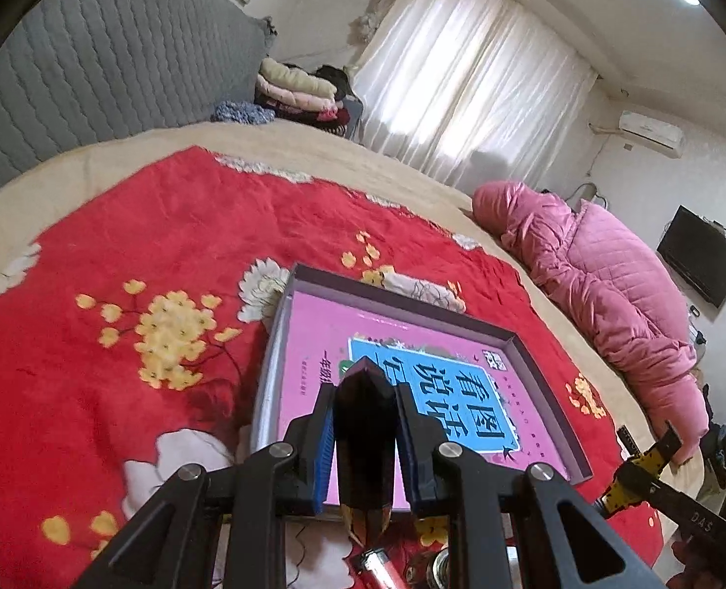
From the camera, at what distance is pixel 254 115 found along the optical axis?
112.0cm

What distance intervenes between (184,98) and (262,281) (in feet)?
3.053

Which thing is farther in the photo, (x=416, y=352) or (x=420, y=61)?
(x=420, y=61)

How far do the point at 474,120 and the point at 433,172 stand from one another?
682mm

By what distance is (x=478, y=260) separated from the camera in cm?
63.3

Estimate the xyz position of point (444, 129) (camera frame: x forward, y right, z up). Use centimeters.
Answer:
(240.6, 72.7, 152.1)

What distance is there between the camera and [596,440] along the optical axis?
298 millimetres

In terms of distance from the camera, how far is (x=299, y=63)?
1894mm

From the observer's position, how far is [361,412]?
0.326 ft

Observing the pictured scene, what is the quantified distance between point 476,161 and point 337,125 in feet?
5.190

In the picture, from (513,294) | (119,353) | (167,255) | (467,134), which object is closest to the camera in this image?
(119,353)

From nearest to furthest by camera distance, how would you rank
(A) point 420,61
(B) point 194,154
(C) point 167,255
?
(C) point 167,255
(B) point 194,154
(A) point 420,61

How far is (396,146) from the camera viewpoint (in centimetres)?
256.8

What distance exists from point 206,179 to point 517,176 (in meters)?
3.140

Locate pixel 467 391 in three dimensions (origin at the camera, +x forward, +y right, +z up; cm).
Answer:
(27.9, 10.5, -9.6)

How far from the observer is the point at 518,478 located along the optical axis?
0.060 m

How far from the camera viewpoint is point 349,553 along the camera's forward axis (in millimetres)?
128

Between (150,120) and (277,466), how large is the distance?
37.86 inches

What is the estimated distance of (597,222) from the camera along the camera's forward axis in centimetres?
84.0

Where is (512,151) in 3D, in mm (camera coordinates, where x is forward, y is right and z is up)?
(2569, 1498, 1474)

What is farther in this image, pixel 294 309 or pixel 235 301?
pixel 294 309

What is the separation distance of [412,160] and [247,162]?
2390 millimetres

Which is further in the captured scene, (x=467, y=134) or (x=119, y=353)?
(x=467, y=134)
